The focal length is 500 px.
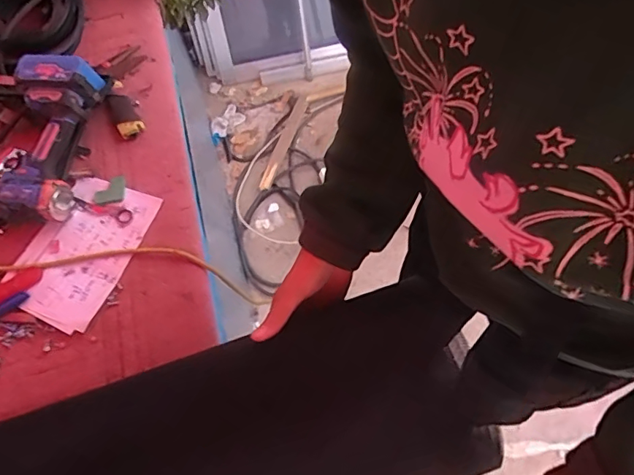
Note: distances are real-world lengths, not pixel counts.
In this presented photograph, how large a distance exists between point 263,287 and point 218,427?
2.874ft

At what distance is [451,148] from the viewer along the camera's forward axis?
0.893 feet

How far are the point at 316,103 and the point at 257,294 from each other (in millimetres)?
691

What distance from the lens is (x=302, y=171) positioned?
61.88 inches

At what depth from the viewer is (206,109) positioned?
5.694 ft

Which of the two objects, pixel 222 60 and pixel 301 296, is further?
pixel 222 60

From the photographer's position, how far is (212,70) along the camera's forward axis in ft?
5.687

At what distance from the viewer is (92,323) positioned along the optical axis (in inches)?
25.93

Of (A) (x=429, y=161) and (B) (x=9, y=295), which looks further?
(B) (x=9, y=295)

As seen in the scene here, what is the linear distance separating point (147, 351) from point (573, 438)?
1061mm

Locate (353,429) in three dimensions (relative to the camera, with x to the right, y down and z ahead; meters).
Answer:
(0.036, 0.191, 0.527)

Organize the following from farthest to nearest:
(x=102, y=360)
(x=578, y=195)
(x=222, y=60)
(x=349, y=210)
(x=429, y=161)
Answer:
(x=222, y=60) > (x=102, y=360) > (x=349, y=210) > (x=429, y=161) > (x=578, y=195)

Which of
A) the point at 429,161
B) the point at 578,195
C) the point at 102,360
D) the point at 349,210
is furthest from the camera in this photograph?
the point at 102,360

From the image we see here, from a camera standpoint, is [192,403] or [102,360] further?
[102,360]

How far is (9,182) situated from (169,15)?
18.62 inches

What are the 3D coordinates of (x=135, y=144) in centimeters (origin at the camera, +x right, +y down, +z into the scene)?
(-29.4, -15.3, 78.5)

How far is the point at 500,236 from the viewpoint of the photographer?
26.9 centimetres

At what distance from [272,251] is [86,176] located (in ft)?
2.480

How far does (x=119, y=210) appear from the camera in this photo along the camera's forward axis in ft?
2.408

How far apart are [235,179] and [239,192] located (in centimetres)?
5.3

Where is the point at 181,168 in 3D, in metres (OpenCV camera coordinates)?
(-0.212, -0.109, 0.761)

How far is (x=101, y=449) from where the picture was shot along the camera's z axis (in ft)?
1.652

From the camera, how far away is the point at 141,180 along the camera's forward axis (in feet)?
2.488
